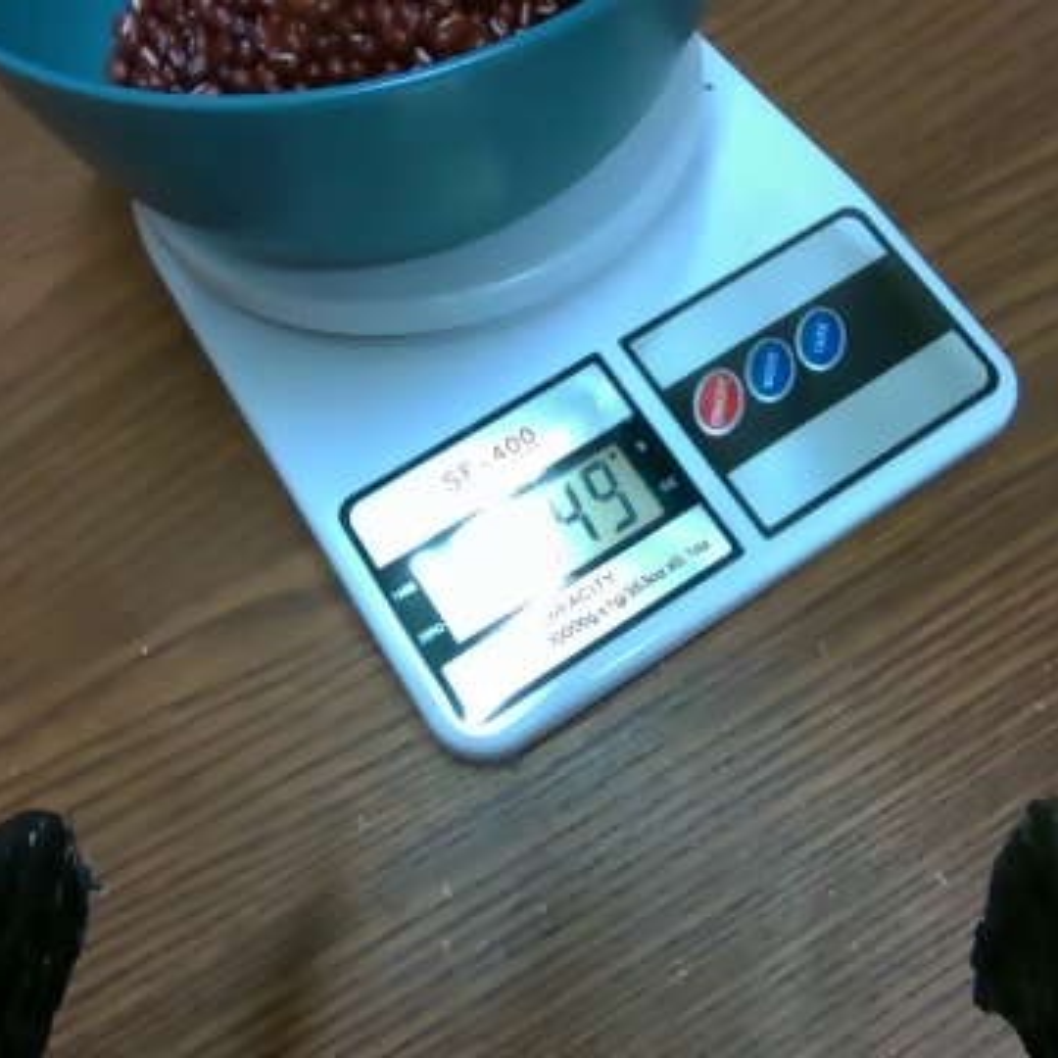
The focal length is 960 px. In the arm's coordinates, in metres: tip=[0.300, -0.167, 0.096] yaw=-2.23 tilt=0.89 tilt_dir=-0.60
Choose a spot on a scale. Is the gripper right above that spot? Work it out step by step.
Scale: pixel (577, 468)
Going straight down, the gripper lands at: (579, 921)
Error right in the picture ≈ 0.001 m
Error up in the picture ≈ 0.090 m
Picture right, in the arm's axes = (cos(yaw), sin(yaw)) = (cos(-2.23), sin(-2.23)) = (-0.612, -0.790)
Picture up, in the arm's axes = (-sin(yaw), cos(yaw)) = (0.790, -0.612)
Move = error right × picture right + error up × picture up = 0.001 × (-0.612, -0.790) + 0.090 × (0.790, -0.612) = (0.070, -0.056) m
New position = tip + move = (0.300, -0.167) + (0.070, -0.056) = (0.370, -0.223) m
Length of the move = √(0.070² + (-0.056)²) = 0.090 m
Lined up (within 0.02 m)? 0.090 ≥ 0.02, so no
